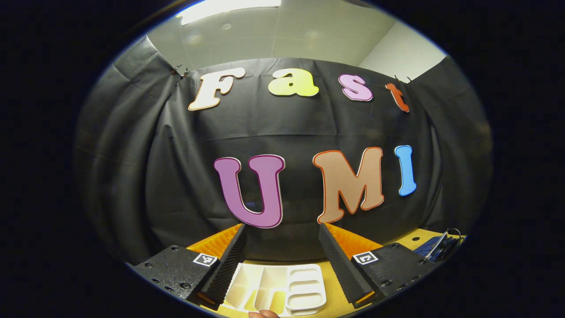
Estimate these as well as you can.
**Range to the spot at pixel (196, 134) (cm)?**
Approximately 51.7 cm.

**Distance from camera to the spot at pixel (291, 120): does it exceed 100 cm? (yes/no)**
no

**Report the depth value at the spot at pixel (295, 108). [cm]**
I'd estimate 52.6 cm.

